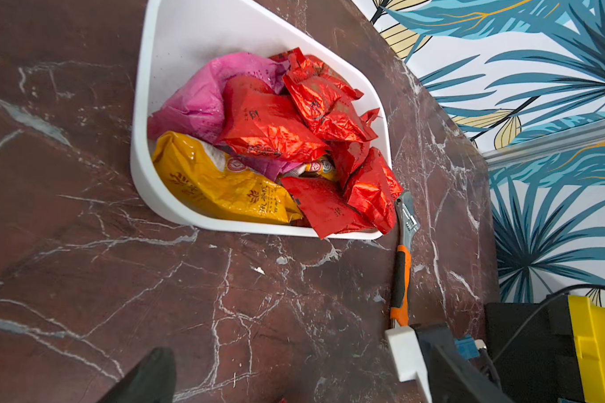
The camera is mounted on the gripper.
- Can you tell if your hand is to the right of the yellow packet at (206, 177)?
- Yes.
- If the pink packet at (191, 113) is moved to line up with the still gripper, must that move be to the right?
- Yes.
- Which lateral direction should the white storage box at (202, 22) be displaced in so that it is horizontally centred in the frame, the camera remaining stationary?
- Right.
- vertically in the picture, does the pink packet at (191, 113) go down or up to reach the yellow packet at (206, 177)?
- Down.
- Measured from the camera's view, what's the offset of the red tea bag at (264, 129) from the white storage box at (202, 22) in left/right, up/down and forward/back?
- 0.050 metres to the right, 0.081 metres down, 0.028 metres back.
